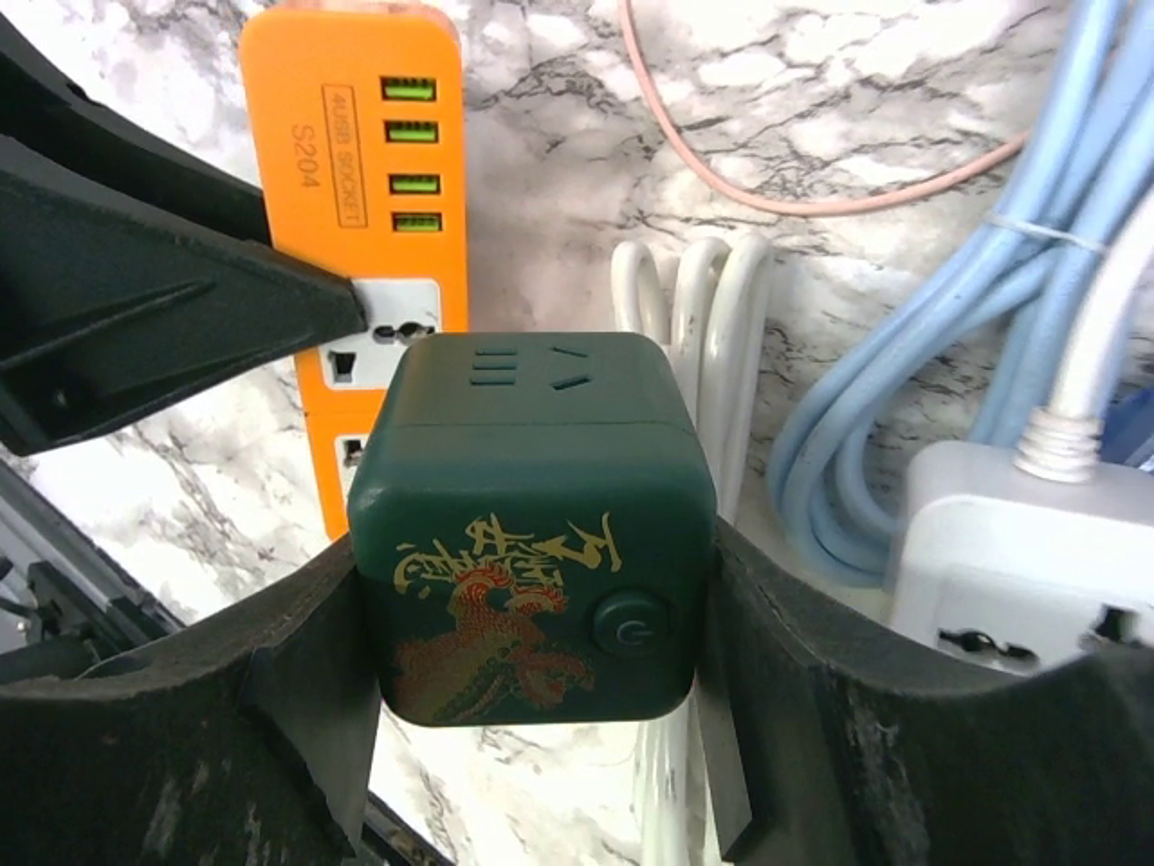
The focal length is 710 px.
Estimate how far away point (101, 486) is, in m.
0.428
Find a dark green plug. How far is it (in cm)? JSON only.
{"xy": [531, 497], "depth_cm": 10.2}
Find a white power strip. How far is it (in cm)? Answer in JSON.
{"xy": [1019, 572], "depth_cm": 12.6}
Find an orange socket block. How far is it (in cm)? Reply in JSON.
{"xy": [350, 80], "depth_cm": 15.7}
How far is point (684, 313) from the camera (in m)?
0.174
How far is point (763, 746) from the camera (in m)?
0.091
